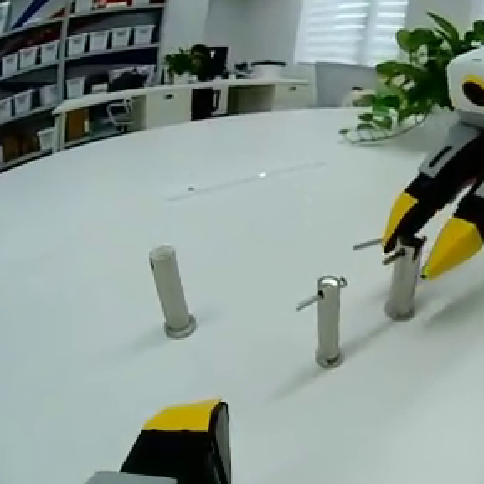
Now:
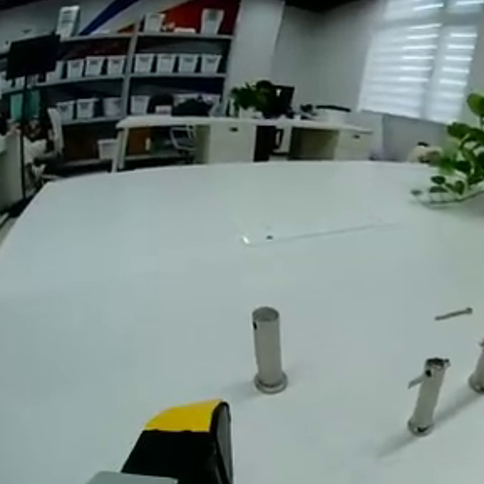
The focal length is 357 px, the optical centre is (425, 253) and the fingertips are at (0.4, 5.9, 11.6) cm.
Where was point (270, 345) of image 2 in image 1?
[171, 286]
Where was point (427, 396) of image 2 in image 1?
[328, 321]
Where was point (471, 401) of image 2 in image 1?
[385, 328]
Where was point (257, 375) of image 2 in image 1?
[165, 322]
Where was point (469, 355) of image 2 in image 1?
[385, 282]
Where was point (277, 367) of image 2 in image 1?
[182, 310]
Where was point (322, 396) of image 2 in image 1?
[231, 336]
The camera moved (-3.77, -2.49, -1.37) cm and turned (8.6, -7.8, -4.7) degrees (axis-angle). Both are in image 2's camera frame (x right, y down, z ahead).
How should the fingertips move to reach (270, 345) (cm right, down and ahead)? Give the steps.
In image 1: (171, 286)
Lens distortion: too large to triangulate
Depth: about 22.3 cm
Right of the camera: about -10.7 cm
Down from the camera: about 6.3 cm
From the fingertips = (right, down, depth) - fingertips = (-10.7, 6.3, 22.3) - (0.4, 5.9, 11.6) = (-11.1, 0.4, 10.7) cm
Would closing now pinch that exact spot? no
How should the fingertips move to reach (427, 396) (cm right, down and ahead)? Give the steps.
In image 1: (328, 321)
Lens distortion: too large to triangulate
Depth: about 21.9 cm
Right of the camera: about 0.1 cm
Down from the camera: about 9.3 cm
From the fingertips = (right, down, depth) - fingertips = (0.1, 9.3, 21.9) - (0.4, 5.9, 11.6) = (-0.3, 3.4, 10.3) cm
Would closing now pinch that exact spot? no
